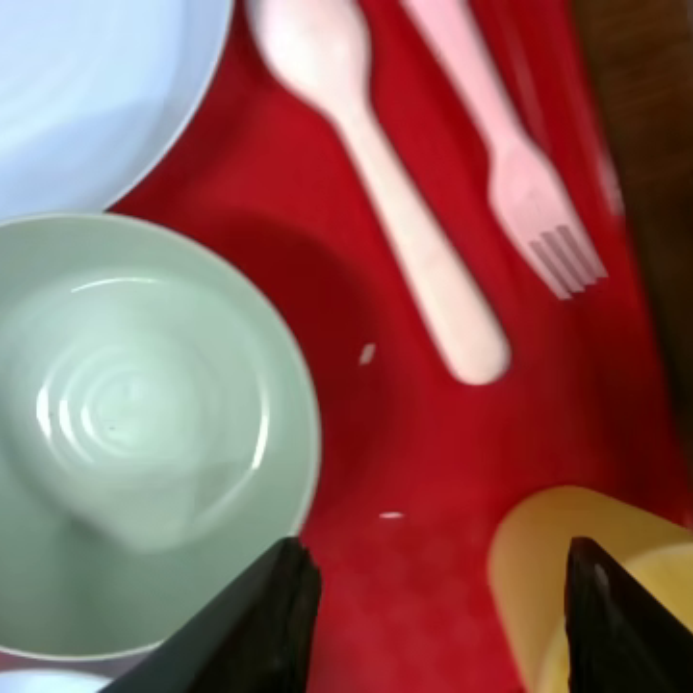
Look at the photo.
Prompt: Lining up with the white fork at [528, 199] — what's the left/right and up/down move for the gripper?
A: right: 3.0cm; down: 2.3cm
B: left: 3.0cm; down: 2.3cm
C: left: 3.0cm; up: 2.3cm
D: right: 3.0cm; up: 2.3cm
Response: D

Prompt: Lining up with the white spoon at [310, 31] — what's the left/right and up/down move for the gripper?
A: right: 4.1cm; down: 7.6cm
B: right: 4.1cm; up: 7.6cm
C: left: 4.1cm; up: 7.6cm
D: left: 4.1cm; down: 7.6cm
Response: C

Prompt: does the tool need to go right to center on the green-white bowl at [76, 430]
A: No
B: Yes
Response: A

Prompt: tcp to the white spoon at [310, 31] along the approach axis, how far
A: 22.7cm
B: 15.0cm
Response: B

